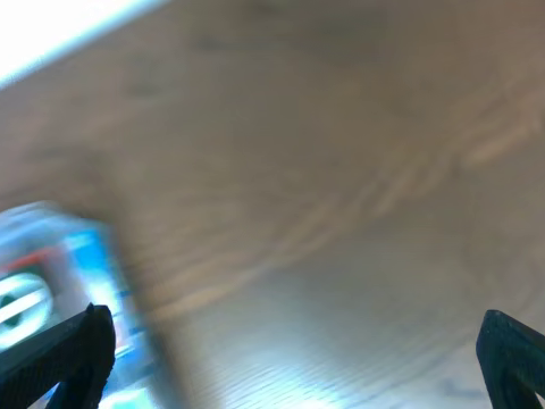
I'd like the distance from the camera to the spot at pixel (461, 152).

The camera is 15in from the spot at pixel (461, 152).

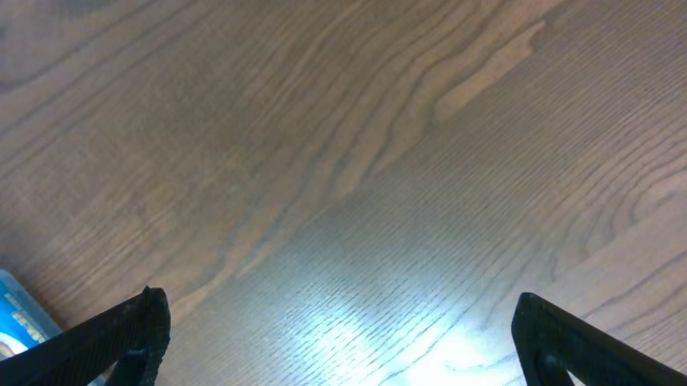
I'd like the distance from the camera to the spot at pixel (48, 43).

The camera is 11in from the spot at pixel (48, 43).

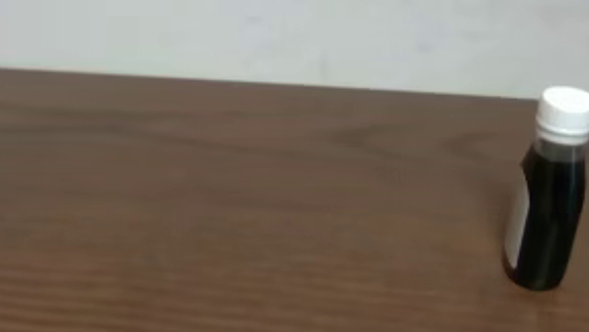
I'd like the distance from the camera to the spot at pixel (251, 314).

The camera is 14in from the spot at pixel (251, 314).

